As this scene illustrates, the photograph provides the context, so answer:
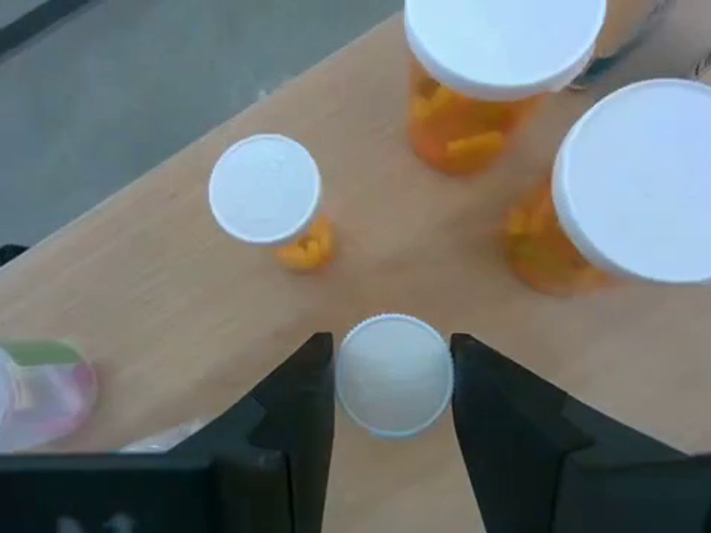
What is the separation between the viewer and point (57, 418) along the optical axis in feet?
0.49

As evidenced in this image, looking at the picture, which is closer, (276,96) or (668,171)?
(668,171)

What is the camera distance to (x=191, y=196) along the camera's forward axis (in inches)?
6.84

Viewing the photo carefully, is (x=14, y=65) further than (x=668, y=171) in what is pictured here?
Yes

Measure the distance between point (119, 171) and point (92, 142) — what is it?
11.3cm

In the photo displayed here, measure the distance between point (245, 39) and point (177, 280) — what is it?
4.140 ft

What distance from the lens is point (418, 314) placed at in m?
0.16

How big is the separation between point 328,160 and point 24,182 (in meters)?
1.38

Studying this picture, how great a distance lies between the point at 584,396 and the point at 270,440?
131 mm

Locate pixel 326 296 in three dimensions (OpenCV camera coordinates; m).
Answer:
(-0.010, 0.010, 0.166)

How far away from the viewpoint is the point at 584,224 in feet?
0.33

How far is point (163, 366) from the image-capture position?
0.17 meters

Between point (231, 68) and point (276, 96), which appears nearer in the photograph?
point (276, 96)

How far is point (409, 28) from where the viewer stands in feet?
0.36

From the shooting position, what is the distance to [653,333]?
159mm

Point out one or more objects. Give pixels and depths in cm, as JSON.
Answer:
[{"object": "white cap", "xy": [388, 375], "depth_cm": 10.2}, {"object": "shelf stand orange bottles", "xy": [265, 200], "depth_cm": 10.9}]

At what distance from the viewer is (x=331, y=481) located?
15.7cm

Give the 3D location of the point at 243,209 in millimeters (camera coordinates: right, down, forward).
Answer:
(-25, -13, 108)
